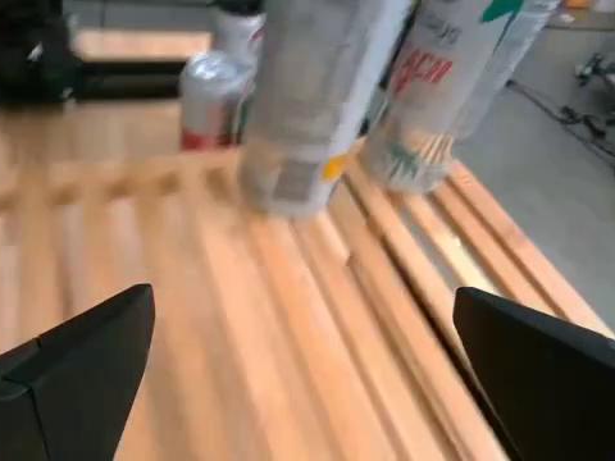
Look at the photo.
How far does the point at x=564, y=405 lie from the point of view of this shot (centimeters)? 7.6
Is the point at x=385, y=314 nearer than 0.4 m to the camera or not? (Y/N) Y
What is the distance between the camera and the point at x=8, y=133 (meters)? 0.442
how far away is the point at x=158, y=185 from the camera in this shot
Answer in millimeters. 231
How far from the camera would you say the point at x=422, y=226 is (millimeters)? 261
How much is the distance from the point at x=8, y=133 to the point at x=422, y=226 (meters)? 0.460
